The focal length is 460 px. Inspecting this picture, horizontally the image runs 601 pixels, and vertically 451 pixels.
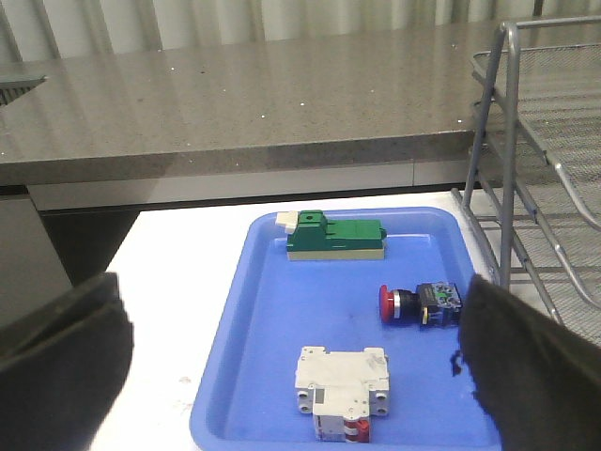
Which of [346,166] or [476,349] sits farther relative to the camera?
[346,166]

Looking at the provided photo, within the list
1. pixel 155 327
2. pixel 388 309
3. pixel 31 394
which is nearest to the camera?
pixel 31 394

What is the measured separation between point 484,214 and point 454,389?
10.72 inches

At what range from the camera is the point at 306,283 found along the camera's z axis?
21.01 inches

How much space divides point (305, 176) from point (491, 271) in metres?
0.291

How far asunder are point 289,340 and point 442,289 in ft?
0.531

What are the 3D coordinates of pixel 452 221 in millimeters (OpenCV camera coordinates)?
(183, 20, 561)

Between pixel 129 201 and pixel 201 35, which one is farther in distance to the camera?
pixel 201 35

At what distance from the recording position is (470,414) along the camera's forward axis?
379mm

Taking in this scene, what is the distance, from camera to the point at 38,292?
0.822 m

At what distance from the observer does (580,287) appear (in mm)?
343

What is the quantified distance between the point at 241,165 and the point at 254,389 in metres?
0.338

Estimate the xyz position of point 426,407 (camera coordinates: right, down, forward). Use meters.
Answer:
(0.105, 0.170, 0.388)

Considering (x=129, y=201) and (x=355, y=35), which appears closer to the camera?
(x=129, y=201)

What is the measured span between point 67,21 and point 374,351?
3.982ft

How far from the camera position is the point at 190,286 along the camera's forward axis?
21.85 inches

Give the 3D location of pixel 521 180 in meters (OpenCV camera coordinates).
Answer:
(0.204, -0.022, 0.430)

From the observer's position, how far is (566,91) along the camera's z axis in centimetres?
53.6

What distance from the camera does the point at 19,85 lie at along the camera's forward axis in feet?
3.548

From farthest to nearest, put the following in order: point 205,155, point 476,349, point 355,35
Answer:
point 355,35 > point 205,155 > point 476,349

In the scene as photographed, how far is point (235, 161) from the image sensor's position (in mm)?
665

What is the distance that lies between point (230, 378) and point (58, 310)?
37.4 centimetres

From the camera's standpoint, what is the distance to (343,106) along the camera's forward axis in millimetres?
743
